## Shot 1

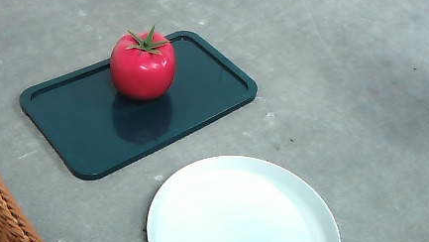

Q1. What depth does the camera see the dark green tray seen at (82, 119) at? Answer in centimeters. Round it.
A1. 53 centimeters

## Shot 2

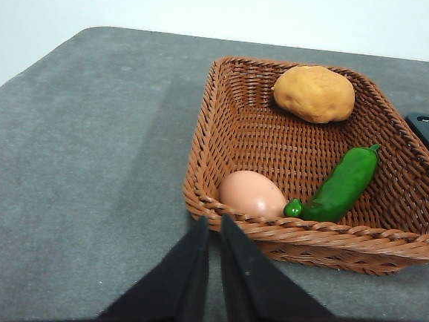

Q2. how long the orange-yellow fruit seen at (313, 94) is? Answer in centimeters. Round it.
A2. 9 centimeters

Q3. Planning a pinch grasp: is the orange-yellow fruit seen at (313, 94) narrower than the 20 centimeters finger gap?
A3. Yes

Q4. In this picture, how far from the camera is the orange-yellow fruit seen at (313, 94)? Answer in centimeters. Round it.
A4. 37 centimeters

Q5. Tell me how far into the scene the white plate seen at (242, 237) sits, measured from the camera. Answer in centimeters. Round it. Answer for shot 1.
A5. 45 centimeters

